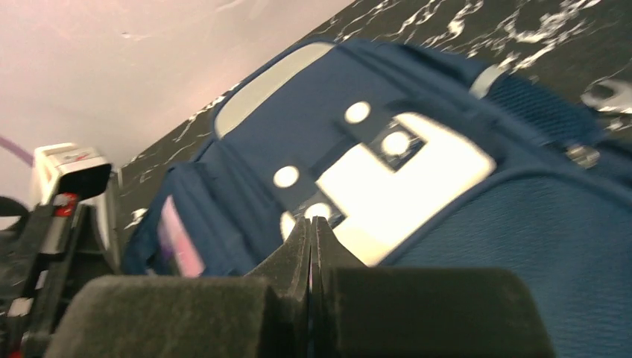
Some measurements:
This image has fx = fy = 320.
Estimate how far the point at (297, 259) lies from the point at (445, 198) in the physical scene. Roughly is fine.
About 98mm.
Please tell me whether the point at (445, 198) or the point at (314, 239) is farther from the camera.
The point at (445, 198).
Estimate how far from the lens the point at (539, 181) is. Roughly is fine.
About 133mm.
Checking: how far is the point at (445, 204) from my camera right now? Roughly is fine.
About 159mm.
